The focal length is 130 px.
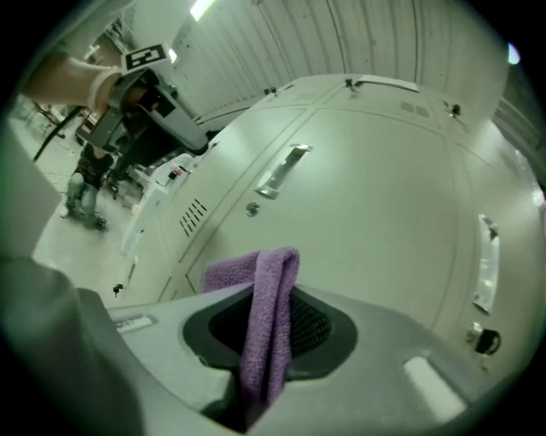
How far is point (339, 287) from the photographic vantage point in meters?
0.096

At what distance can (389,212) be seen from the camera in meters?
0.104

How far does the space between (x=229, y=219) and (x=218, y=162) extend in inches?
6.95

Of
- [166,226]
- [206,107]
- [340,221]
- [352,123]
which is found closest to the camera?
[340,221]

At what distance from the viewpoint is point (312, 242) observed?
0.122m

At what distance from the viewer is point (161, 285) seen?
0.587 feet

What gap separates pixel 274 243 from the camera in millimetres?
138

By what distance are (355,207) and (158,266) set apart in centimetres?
35.5

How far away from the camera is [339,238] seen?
0.114 meters

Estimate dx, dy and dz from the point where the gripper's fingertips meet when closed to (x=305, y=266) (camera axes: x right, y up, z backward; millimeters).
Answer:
(37, 8, -9)

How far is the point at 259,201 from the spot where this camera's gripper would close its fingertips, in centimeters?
10.0

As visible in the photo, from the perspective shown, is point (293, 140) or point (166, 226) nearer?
point (293, 140)

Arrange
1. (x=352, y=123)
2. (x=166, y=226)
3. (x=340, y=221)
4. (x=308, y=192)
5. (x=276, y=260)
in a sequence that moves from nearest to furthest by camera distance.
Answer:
1. (x=276, y=260)
2. (x=340, y=221)
3. (x=308, y=192)
4. (x=352, y=123)
5. (x=166, y=226)

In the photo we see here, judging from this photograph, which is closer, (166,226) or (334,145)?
(334,145)

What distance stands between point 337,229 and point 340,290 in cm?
5.7

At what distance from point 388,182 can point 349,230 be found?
0.078 m

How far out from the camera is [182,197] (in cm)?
27.7

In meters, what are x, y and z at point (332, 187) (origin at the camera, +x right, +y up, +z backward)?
(0.068, 0.035, -0.140)

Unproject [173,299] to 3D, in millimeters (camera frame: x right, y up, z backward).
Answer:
(-161, -131, -155)

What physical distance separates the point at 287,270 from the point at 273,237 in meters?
0.051

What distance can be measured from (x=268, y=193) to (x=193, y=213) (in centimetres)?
16.0

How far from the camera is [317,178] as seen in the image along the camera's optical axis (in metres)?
0.154

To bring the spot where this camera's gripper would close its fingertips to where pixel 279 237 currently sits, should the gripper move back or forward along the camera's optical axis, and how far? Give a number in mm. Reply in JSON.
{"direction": "forward", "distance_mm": 32}

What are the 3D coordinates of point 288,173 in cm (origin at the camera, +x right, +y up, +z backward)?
(2.1, 6.3, -17.5)

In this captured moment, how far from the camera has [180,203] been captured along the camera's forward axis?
0.268 metres

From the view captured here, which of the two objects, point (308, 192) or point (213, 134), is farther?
point (213, 134)

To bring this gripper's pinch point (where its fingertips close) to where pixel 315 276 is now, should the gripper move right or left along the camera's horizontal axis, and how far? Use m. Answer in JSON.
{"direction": "right", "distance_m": 0.044}
